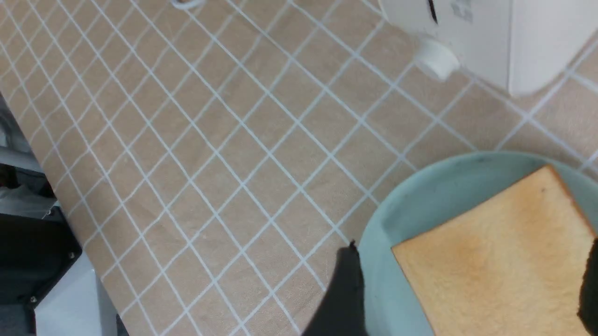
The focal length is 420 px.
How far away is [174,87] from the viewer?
18.56 inches

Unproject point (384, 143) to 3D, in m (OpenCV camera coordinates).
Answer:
(0.064, -0.027, 0.352)

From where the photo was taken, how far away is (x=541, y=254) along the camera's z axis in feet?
0.849

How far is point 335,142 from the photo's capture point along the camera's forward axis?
37.3cm

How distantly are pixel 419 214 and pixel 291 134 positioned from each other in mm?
141

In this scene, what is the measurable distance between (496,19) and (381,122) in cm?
14.9

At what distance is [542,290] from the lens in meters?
0.256

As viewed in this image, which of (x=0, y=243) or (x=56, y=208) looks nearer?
(x=0, y=243)

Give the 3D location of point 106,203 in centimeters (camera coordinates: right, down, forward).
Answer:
(-22.7, 3.2, 48.0)

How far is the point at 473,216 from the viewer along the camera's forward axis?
0.278 meters

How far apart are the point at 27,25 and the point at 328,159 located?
558 mm

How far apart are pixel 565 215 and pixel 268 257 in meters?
0.231

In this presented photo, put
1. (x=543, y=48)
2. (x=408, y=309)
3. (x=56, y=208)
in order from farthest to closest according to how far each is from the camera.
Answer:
(x=56, y=208)
(x=408, y=309)
(x=543, y=48)

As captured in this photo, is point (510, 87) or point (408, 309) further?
point (408, 309)

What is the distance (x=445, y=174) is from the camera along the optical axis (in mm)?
313

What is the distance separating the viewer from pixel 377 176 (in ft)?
1.147

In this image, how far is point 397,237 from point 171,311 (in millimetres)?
233

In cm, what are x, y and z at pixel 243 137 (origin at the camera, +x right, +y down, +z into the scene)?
(-6.3, -3.7, 41.7)

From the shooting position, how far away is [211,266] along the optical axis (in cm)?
40.2

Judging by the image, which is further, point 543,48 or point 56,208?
point 56,208

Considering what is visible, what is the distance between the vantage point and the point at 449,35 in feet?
0.875

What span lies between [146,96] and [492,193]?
0.382 metres

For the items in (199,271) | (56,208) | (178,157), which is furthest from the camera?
(56,208)
